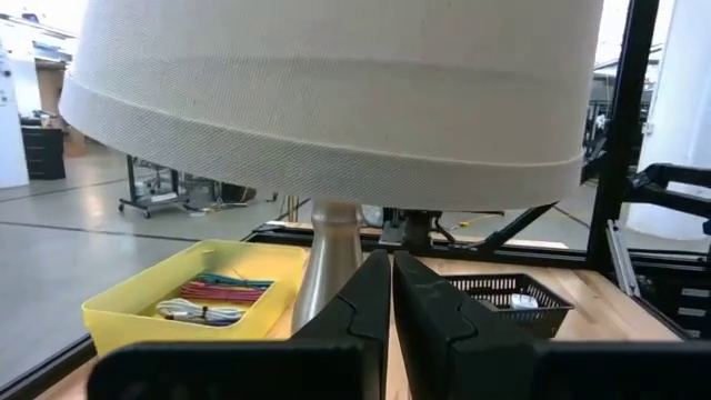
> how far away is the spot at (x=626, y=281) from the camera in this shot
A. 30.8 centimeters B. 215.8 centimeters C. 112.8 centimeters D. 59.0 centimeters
D.
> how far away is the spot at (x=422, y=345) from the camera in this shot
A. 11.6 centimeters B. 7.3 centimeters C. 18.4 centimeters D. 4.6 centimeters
B.
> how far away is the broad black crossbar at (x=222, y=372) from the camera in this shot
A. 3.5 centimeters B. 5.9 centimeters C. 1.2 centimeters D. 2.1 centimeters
A.
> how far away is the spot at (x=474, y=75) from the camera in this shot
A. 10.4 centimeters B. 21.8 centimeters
A.
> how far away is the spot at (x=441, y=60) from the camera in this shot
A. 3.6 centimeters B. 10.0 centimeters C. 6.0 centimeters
B.
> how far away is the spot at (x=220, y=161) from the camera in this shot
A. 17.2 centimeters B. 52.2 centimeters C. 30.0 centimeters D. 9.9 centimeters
D.
